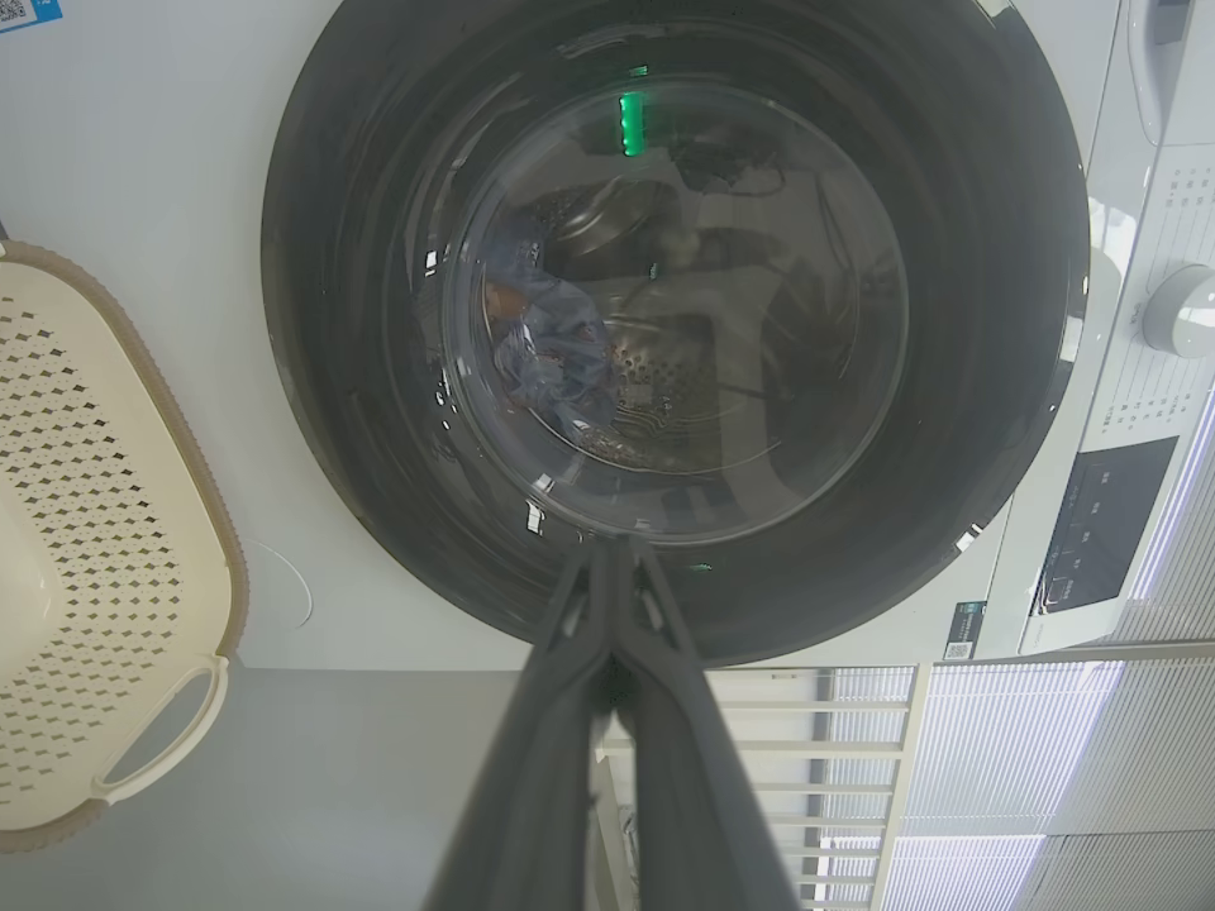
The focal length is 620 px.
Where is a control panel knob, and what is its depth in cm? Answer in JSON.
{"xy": [1200, 299], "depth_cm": 35.7}
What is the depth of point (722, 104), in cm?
34.3
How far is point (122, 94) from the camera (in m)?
0.344
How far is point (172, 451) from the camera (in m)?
0.409
